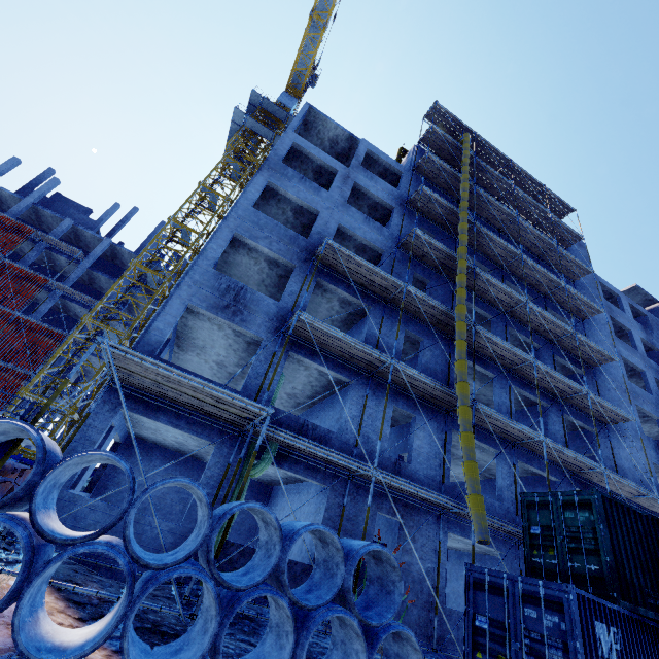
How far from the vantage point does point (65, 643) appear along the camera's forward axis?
14.1 feet

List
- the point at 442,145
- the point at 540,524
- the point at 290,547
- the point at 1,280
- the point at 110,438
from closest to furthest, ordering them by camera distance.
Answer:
1. the point at 290,547
2. the point at 540,524
3. the point at 110,438
4. the point at 442,145
5. the point at 1,280

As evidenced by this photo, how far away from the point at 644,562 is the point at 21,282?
41961mm

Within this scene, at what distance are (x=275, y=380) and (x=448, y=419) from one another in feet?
26.5

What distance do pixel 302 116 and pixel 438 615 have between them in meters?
24.8

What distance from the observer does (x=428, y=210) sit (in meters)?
20.2

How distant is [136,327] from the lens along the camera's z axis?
110 feet

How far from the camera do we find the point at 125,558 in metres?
4.52

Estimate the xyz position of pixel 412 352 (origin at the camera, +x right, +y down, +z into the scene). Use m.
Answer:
(4.66, 1.30, 18.52)

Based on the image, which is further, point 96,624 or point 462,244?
point 462,244

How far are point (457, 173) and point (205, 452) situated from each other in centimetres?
2234

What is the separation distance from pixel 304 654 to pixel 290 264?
12422 millimetres

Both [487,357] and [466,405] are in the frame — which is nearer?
[466,405]

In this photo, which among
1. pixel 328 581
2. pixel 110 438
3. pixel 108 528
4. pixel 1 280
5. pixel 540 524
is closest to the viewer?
pixel 108 528

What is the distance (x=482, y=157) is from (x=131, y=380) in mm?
31068

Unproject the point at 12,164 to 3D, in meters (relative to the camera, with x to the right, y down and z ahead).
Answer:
(-33.51, -17.49, 34.88)

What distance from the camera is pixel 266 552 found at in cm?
589

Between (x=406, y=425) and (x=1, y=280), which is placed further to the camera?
(x=1, y=280)

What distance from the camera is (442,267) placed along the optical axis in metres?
18.4

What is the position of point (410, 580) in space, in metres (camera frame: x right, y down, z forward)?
(2.68, 8.31, 10.92)

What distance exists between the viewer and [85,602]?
5.73 meters

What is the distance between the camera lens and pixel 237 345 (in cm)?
1434

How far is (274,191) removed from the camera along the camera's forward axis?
55.9 feet
